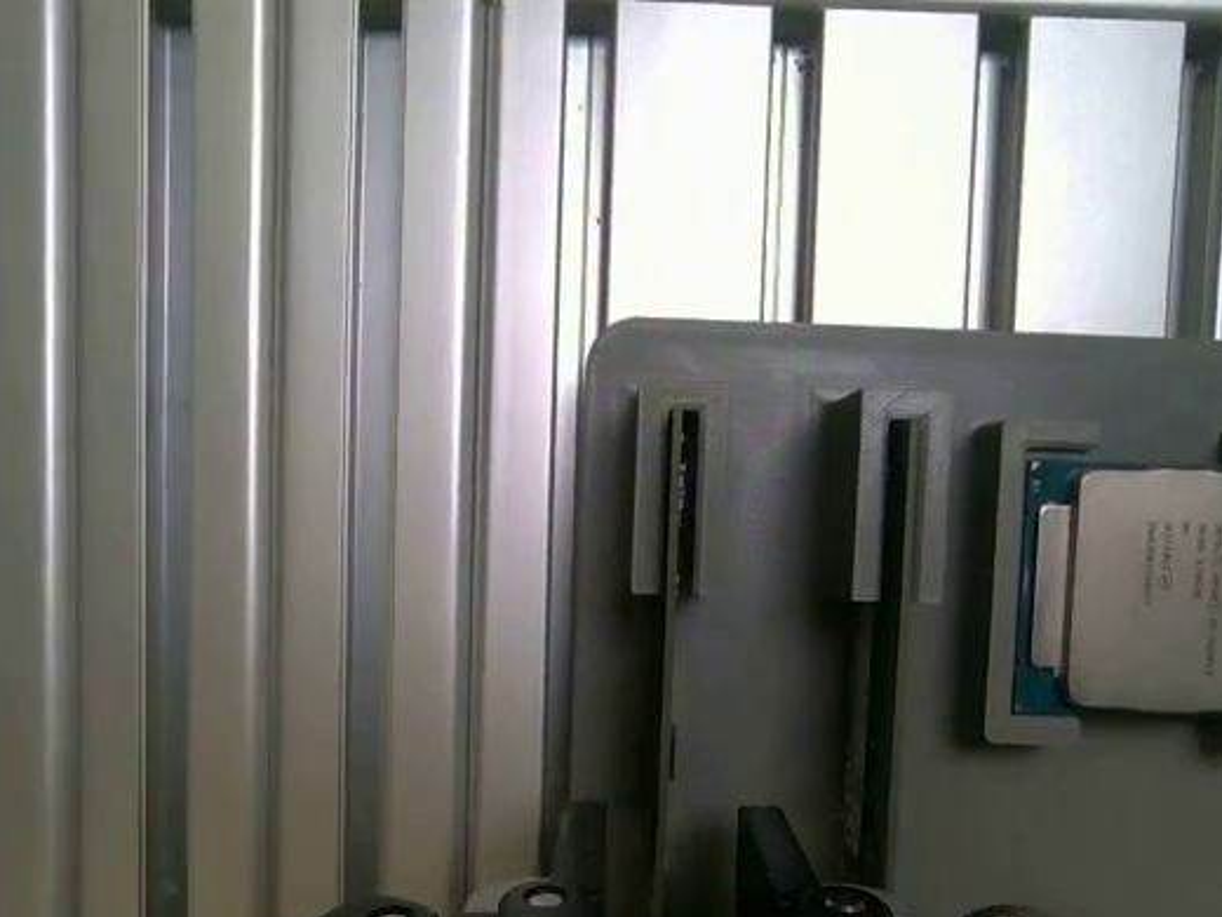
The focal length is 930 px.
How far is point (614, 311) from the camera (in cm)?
18.0
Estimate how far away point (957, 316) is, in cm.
17.9
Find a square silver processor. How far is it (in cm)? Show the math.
Location: (1178, 551)
Edge pixels: (1170, 710), (1185, 471)
Span in pixels = sqrt((1185 - 1170)**2 + (710 - 471)**2) = 239 px
True span ~ 4.2 cm
Distance = focal length * true span / span in pixels = 930 * 4.2 / 239 = 16.3 cm
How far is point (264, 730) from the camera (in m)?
0.18
